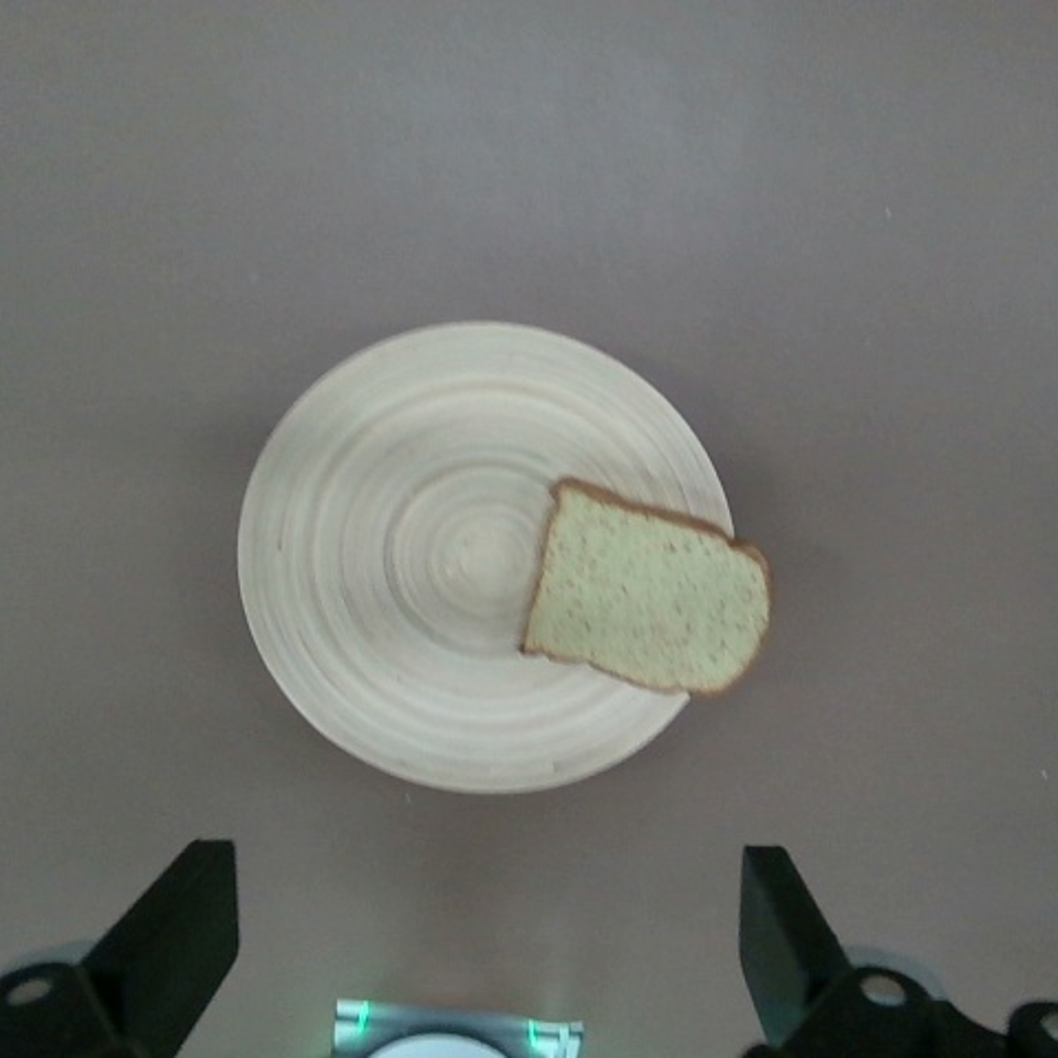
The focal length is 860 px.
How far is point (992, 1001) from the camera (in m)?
0.68
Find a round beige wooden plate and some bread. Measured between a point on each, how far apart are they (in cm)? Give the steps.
Round beige wooden plate: pixel (408, 560), depth ≈ 54.3 cm
Bread: pixel (644, 591), depth ≈ 51.4 cm
Offset in the image plane ≈ 14.7 cm
Depth offset = 54.3 - 51.4 = 2.9 cm
Straight-line distance = sqrt(offset in the image plane^2 + depth offset^2) = sqrt(14.7^2 + 2.9^2) = 15.0 cm
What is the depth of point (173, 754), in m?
0.59
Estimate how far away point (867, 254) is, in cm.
50.3
